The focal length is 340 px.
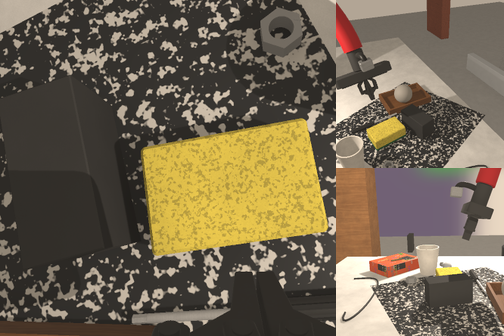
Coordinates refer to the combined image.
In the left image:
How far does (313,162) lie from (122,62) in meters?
0.157

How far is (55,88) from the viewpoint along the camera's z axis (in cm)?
20.3

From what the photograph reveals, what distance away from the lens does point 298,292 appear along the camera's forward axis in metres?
0.204

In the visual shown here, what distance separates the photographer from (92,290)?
240 mm

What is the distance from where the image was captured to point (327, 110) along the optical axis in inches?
8.43

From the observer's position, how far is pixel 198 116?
0.237 meters

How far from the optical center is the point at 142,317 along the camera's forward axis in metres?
0.218

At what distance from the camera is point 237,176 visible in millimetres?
188

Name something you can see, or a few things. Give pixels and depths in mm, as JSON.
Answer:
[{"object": "nut", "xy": [284, 22], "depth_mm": 223}, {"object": "sponge", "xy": [232, 188], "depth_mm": 188}, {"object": "screwdriver", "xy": [304, 304], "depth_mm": 190}]

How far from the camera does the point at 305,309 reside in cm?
18.9

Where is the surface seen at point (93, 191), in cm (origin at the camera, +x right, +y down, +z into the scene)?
(-3.9, 1.3, 18.9)

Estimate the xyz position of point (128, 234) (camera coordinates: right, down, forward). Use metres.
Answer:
(-0.024, 0.041, 0.218)

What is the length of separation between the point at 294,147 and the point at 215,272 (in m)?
0.095
